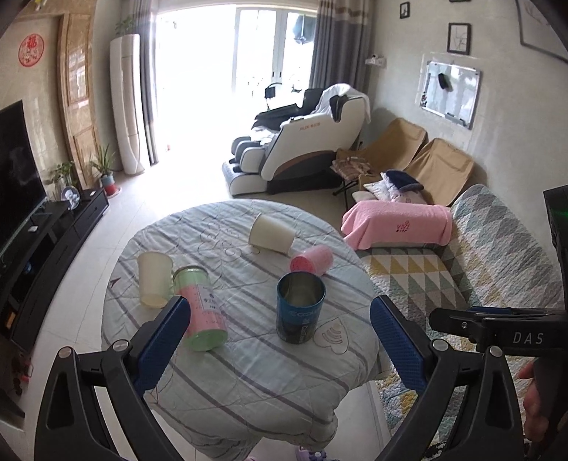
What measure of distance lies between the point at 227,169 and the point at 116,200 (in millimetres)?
1191

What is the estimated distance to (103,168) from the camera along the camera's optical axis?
1778mm

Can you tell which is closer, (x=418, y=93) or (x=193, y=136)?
(x=418, y=93)

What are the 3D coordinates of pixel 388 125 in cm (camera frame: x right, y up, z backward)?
(101.8, 101.3, -187.3)

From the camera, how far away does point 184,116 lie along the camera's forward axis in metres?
2.689

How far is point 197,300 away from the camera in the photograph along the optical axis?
312mm

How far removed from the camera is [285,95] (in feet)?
7.028

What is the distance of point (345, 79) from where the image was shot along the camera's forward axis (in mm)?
2207

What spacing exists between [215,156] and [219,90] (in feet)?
3.039

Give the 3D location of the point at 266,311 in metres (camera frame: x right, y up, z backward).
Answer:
(-0.030, -0.141, -0.381)

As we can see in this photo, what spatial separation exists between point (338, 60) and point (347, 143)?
1138mm

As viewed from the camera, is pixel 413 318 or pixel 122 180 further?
pixel 122 180

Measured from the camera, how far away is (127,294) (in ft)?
1.175

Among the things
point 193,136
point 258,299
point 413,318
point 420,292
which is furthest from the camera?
point 193,136

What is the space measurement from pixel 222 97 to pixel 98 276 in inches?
101.83

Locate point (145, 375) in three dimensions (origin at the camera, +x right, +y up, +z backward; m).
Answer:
(-0.052, -0.055, -0.062)

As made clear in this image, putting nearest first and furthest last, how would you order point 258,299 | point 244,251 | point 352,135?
point 258,299, point 244,251, point 352,135

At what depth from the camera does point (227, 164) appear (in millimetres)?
2089

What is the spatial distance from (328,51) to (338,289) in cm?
265.0

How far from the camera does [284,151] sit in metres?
1.786

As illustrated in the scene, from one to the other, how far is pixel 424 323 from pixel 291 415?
75.1cm

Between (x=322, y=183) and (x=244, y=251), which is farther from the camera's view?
(x=322, y=183)

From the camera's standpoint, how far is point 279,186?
2.075m
